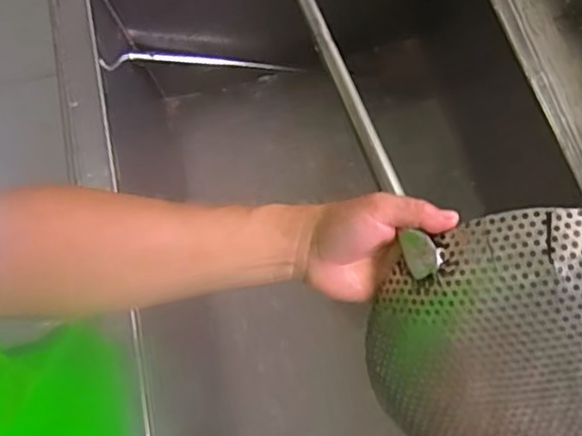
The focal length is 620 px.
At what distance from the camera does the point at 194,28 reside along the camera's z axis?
92.5cm

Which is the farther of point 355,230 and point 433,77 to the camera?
point 433,77

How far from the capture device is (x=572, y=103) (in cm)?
63.8

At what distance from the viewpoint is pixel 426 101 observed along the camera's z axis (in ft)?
3.300

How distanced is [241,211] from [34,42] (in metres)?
2.177

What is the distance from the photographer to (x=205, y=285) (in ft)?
1.587

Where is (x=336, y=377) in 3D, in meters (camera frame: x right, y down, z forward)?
(0.071, 0.222, 0.926)

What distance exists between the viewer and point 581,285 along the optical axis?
40.7 cm

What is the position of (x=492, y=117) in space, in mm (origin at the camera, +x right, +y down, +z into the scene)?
(327, -163, 961)

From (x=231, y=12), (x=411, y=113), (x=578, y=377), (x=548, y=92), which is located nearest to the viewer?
(x=578, y=377)

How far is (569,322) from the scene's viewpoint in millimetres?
418

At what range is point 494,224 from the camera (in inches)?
17.03

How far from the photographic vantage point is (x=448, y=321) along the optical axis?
0.450m

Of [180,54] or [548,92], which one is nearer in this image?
[548,92]

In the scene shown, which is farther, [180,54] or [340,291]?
[180,54]

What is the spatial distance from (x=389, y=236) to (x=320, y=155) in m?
0.588

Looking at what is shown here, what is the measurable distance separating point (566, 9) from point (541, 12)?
2.8 cm

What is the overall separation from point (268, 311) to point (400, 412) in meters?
0.448

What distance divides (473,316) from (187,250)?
21.0 cm

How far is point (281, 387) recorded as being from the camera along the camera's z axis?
3.062 feet

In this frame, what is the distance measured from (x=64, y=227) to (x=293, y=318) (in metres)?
0.552

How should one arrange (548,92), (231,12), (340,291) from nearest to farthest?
1. (340,291)
2. (548,92)
3. (231,12)

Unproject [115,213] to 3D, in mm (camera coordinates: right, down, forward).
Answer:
(-119, -6, 461)
